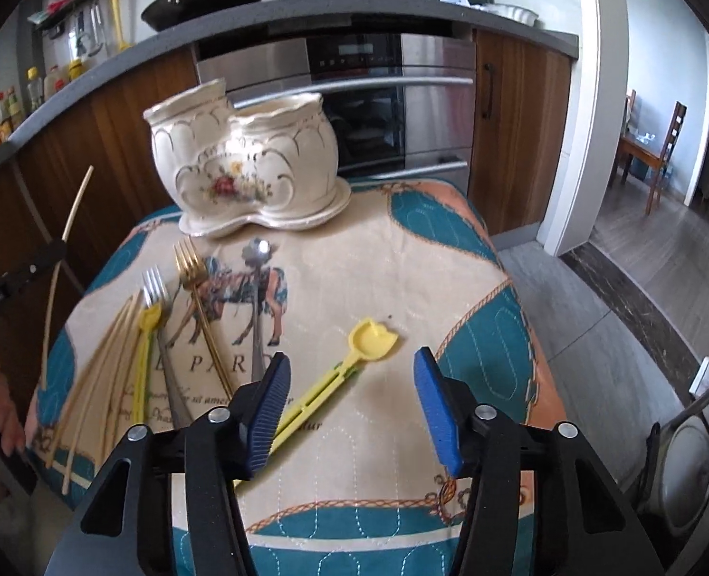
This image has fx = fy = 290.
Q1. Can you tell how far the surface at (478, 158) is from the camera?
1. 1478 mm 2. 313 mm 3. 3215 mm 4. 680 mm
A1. 4

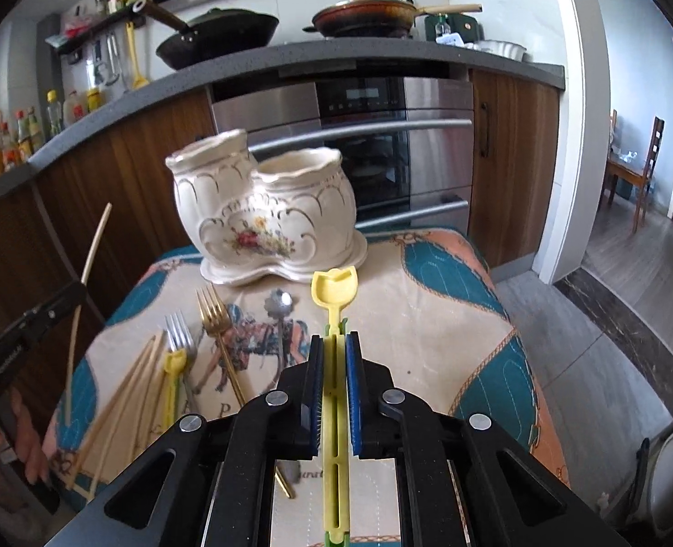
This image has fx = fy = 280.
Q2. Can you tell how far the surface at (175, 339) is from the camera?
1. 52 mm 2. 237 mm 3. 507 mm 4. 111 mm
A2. 2

